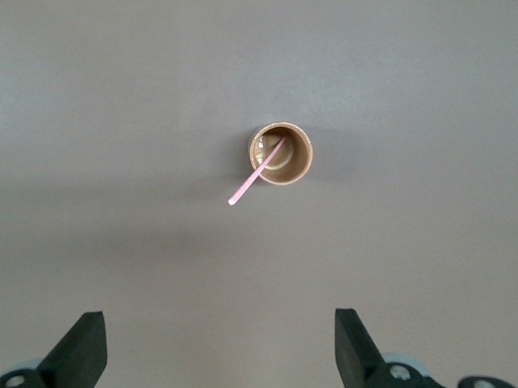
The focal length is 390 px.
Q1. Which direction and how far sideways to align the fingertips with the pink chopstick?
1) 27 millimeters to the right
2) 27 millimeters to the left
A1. 1) 27 millimeters to the right

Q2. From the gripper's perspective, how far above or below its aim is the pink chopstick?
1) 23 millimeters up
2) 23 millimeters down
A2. 1) 23 millimeters up

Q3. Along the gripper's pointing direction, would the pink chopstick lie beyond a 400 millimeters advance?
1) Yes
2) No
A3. 2) No

